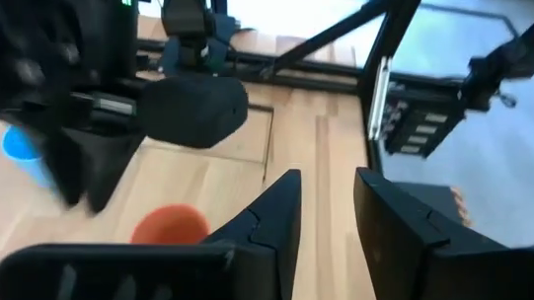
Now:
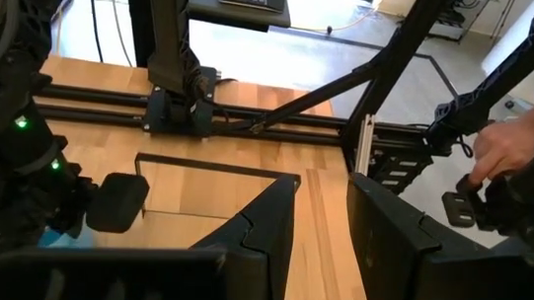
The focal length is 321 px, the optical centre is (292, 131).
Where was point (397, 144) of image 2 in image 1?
[425, 97]
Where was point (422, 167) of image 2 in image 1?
[454, 123]
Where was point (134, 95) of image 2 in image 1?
[154, 41]
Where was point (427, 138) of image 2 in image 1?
[462, 91]
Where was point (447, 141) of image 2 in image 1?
[483, 92]
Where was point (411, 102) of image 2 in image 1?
hidden
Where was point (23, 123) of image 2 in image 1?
moved
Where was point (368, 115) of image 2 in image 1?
[384, 59]
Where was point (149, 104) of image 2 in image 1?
[165, 48]
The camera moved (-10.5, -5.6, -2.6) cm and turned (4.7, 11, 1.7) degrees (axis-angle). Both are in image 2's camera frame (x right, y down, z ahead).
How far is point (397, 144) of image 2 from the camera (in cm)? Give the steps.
Match in image 1: (425, 97)
Lens distortion: small
Without the rotation = (425, 97) rotated by (-4.7, -11, -1.7) degrees = (356, 122)
Disparity in x = 356 - 397 = -41 px
Pixels from centre = 356 - 292 = 64 px
Depth = (focal length * move right - pixels from centre * move ahead) / disparity = (321 * (-10.5) - 64 * (-2.6)) / (-41) = (-3370.5 - (-166.4)) / (-41) = -3204.1 / (-41) = 78.1 cm
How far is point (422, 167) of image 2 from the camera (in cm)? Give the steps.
Match in image 1: (454, 123)
Lens distortion: small
Without the rotation = (454, 123) rotated by (-4.7, -11, -1.7) degrees = (383, 145)
Disparity in x = 383 - 422 = -39 px
Pixels from centre = 383 - 292 = 91 px
Depth = (focal length * move right - pixels from centre * move ahead) / disparity = (321 * (-10.5) - 91 * (-2.6)) / (-39) = (-3370.5 - (-236.6)) / (-39) = -3133.9 / (-39) = 80.4 cm
